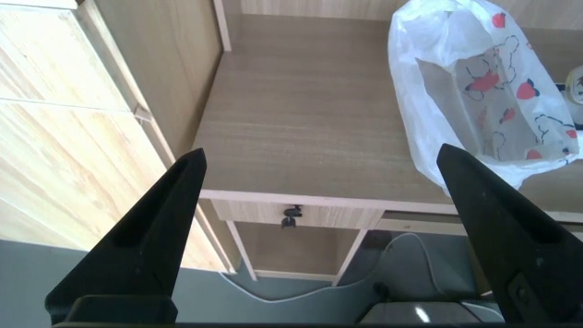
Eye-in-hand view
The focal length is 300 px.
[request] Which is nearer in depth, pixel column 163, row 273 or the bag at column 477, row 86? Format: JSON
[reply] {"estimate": "pixel column 163, row 273"}
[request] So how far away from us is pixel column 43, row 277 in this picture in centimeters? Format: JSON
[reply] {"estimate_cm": 108.2}
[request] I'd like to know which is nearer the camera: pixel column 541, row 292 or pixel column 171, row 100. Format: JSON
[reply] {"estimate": "pixel column 541, row 292"}
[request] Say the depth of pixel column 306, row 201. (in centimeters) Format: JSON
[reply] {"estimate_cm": 42.7}
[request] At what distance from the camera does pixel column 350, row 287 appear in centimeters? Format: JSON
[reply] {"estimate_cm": 99.5}
